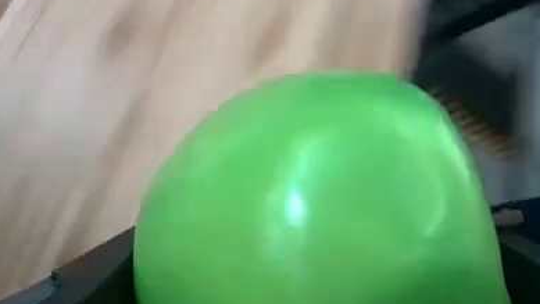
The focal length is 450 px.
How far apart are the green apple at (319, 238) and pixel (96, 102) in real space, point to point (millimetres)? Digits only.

254

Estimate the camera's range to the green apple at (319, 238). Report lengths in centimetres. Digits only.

7.4

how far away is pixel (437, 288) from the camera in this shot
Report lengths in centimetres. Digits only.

7.4

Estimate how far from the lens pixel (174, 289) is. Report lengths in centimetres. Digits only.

8.1

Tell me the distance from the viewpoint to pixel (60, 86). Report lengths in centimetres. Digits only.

28.4

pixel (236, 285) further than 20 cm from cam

No.

